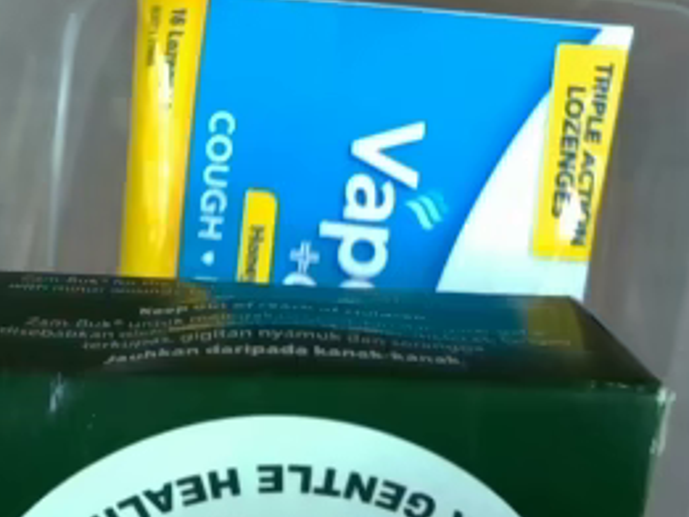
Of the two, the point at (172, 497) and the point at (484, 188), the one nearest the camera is the point at (172, 497).
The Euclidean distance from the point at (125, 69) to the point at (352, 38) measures 9.4 centimetres.
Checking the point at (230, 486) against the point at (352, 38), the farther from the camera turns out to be the point at (352, 38).
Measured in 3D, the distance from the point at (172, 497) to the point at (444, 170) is 8.2 centimetres.
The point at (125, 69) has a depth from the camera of 21.4 centimetres.
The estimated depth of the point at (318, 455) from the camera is 7.3 centimetres.
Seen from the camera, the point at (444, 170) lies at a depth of 14.0 centimetres.
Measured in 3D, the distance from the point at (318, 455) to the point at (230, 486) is 0.8 centimetres.
